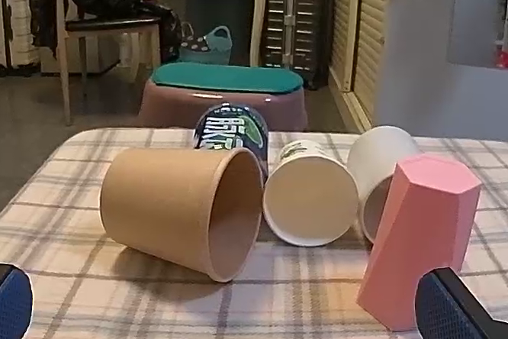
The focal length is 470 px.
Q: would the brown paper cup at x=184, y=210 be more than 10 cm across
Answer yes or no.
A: no
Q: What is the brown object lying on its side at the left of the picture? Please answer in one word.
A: Cup
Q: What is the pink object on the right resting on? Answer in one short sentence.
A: The pink object is resting on a plaid cloth.
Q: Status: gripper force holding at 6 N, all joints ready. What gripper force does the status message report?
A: It reports 6 N.
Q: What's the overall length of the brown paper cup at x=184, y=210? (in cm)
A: 12 cm
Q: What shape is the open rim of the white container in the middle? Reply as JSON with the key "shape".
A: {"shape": "round"}
